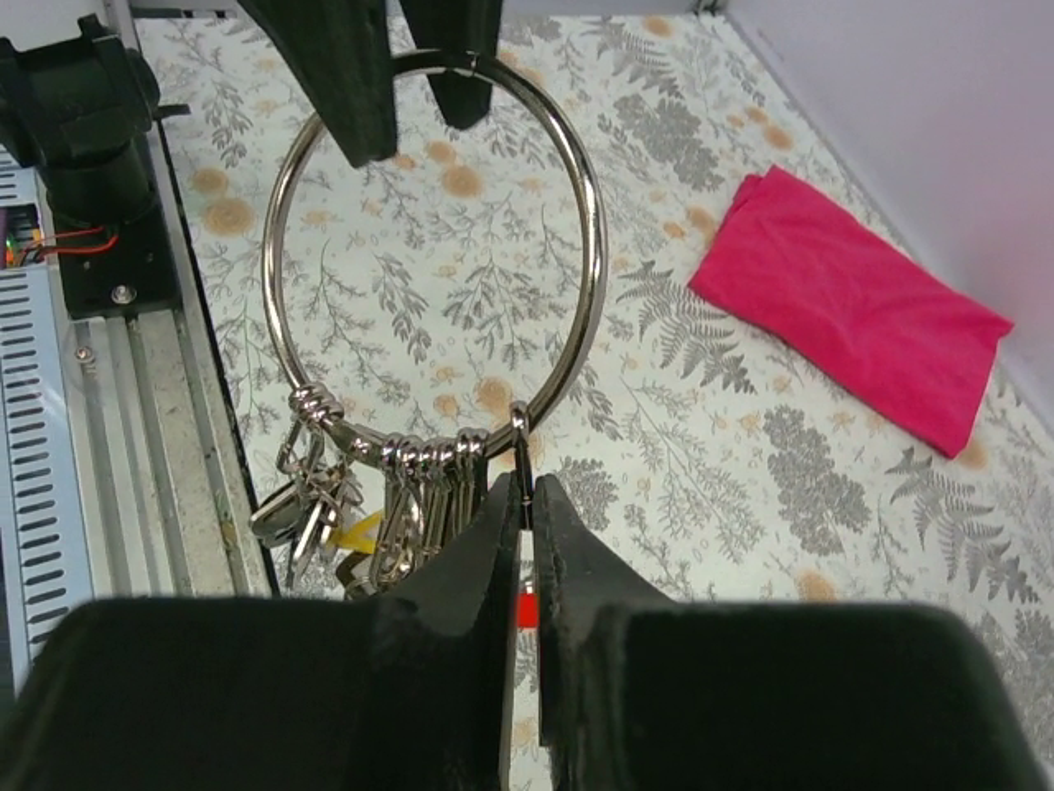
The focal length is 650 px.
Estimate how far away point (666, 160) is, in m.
0.682
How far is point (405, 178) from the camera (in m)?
0.576
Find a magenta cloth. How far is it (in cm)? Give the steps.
Position in the image: (792, 264)
Opposite edges: (725, 221), (983, 390)
Span in pixels = √((983 − 725)² + (390 − 221)²) = 308 px
Actual span ≈ 29.2 cm
Distance from the camera = focal length × actual span ÷ span in pixels = 650 × 29.2 ÷ 308 = 61.6 cm
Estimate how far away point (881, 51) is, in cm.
71.7
